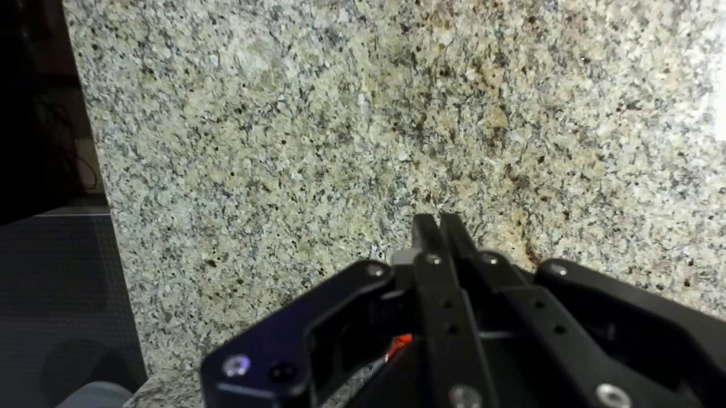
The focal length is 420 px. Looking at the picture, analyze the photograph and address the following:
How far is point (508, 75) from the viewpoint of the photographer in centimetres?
40.8

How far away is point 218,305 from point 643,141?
1.687 ft

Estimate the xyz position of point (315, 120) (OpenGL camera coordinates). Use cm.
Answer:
(-5.4, 9.2, -45.1)

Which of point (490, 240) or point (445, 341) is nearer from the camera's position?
point (445, 341)

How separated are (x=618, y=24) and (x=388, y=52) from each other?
212 millimetres

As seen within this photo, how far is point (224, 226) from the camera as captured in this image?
1.651 ft

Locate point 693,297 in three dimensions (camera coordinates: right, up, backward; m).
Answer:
(0.343, -0.097, -0.435)

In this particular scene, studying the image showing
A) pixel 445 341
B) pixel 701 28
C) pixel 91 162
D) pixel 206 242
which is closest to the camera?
pixel 445 341

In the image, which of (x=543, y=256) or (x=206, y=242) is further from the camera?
(x=206, y=242)

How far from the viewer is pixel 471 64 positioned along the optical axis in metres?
0.41

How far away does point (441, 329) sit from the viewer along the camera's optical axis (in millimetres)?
90

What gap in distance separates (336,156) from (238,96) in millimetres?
126

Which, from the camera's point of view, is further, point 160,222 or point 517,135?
point 160,222

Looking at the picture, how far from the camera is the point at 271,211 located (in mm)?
488

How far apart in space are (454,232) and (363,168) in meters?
0.30

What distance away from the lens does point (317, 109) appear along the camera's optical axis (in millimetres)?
448

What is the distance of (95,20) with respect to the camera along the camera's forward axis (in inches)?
18.23

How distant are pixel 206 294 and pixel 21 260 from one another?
5.346ft

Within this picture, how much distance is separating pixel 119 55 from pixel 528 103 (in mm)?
447

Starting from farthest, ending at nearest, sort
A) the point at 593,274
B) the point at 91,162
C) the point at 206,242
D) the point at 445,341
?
the point at 91,162 → the point at 206,242 → the point at 593,274 → the point at 445,341

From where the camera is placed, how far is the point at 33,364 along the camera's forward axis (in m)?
1.80

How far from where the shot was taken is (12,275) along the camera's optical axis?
1690 mm

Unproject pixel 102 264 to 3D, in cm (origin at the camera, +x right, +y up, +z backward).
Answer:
(-101.1, -23.1, -159.9)
